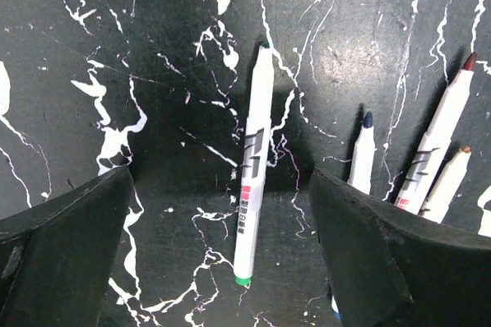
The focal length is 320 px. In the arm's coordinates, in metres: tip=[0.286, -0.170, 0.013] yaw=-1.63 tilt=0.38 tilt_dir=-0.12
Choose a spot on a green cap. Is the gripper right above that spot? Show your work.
Green cap: pixel (239, 281)
Spot straight below the gripper: (218, 172)
Offset right in the picture ≈ 0.011 m
Offset up in the picture ≈ -0.065 m
Picture right, in the arm's axes = (cos(yaw), sin(yaw)) = (cos(-1.63), sin(-1.63)) = (-0.059, -0.998)
Picture up, in the arm's axes = (-sin(yaw), cos(yaw)) = (0.998, -0.059)
Move = offset right × picture right + offset up × picture up = 0.011 × (-0.059, -0.998) + (-0.065) × (0.998, -0.059) = (-0.066, -0.007) m
Goal = tip + move = (0.286, -0.170) + (-0.066, -0.007) = (0.220, -0.177) m
Distance to move = √((-0.066)² + (-0.007)²) = 0.066 m
Lined up (within 0.02 m)? 0.066 ≥ 0.02, so no
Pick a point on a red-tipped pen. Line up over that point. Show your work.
Red-tipped pen: pixel (471, 60)
Spot straight below the gripper: (218, 172)
Offset right in the picture ≈ 0.095 m
Offset up in the picture ≈ 0.055 m
Picture right, in the arm's axes = (cos(yaw), sin(yaw)) = (cos(-1.63), sin(-1.63)) = (-0.059, -0.998)
Picture up, in the arm's axes = (-sin(yaw), cos(yaw)) = (0.998, -0.059)
Move = offset right × picture right + offset up × picture up = 0.095 × (-0.059, -0.998) + 0.055 × (0.998, -0.059) = (0.049, -0.098) m
Goal = tip + move = (0.286, -0.170) + (0.049, -0.098) = (0.335, -0.268) m
Distance to move = √(0.049² + (-0.098)²) = 0.110 m
Lined up to begin with (within 0.02 m)? 0.110 ≥ 0.02, so no
